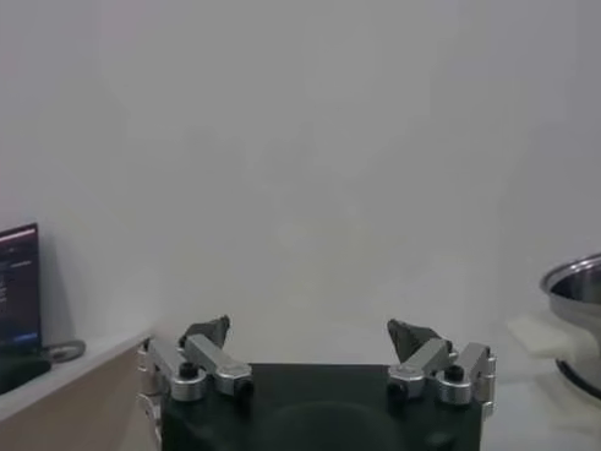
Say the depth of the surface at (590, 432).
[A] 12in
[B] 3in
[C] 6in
[A]
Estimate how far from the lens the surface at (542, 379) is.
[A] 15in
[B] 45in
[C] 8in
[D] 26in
[A]
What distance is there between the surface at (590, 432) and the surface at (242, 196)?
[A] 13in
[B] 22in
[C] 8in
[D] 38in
[B]
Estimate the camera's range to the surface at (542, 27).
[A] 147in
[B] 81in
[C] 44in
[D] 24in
[D]
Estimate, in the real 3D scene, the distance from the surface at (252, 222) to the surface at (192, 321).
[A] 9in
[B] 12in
[A]
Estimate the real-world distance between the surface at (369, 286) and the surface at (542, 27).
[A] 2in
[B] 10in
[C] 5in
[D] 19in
[D]
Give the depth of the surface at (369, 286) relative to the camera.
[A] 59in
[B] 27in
[B]
